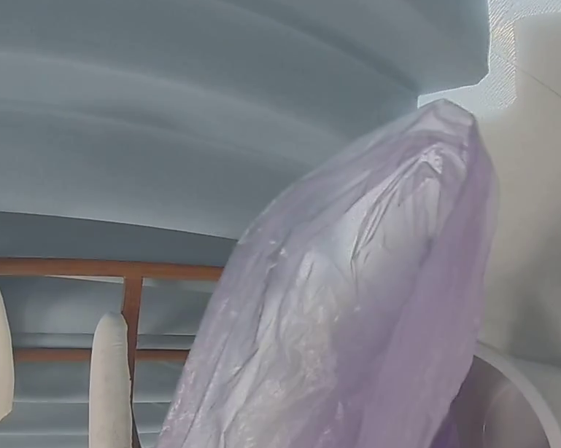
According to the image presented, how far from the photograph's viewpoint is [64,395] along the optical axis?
0.789 m

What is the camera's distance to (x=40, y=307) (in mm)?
668

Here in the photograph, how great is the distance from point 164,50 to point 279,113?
152 mm

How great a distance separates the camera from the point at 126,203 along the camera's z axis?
0.523 m

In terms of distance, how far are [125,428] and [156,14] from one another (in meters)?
0.477

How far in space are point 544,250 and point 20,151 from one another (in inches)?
26.08

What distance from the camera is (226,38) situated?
46.1cm

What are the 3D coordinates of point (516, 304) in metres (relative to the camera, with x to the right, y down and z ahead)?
(0.299, 0.085, 0.425)

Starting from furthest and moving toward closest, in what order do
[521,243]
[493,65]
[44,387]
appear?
[44,387], [493,65], [521,243]

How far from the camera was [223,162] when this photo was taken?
59.4 cm

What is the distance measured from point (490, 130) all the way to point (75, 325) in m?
0.823

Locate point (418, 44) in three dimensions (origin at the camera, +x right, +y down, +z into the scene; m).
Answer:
(0.174, -0.244, 0.491)

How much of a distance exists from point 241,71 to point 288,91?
65 millimetres

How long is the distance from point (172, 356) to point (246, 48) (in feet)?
2.245

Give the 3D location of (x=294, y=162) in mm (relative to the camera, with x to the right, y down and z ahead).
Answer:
(23, -102, 651)

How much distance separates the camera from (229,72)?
0.458 meters

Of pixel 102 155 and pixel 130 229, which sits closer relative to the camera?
pixel 102 155

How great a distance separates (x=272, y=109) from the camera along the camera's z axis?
0.483 m

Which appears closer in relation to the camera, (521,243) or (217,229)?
(521,243)

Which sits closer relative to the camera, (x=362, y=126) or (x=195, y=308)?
(x=362, y=126)

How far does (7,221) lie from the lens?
514mm

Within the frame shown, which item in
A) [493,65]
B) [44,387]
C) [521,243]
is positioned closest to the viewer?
[521,243]

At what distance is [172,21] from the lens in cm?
42.9
